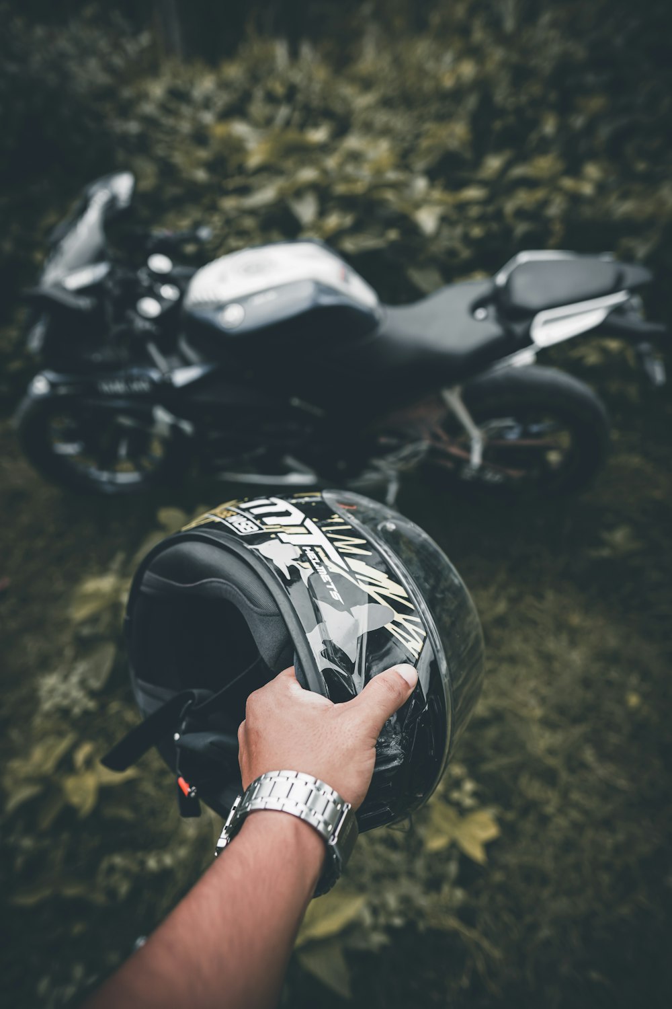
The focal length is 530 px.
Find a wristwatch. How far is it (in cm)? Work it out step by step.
Position in the image: (306, 809)
Edge pixels: (246, 790), (355, 841)
Span in the image = sqrt((355 - 246)**2 + (841 - 790)**2) = 120 px
Actual span ~ 6.9 cm
Depth = focal length * actual span / span in the image = 530 * 6.9 / 120 = 30.5 cm
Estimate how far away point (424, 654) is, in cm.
38.3
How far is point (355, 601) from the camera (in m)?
0.38
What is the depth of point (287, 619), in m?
0.37
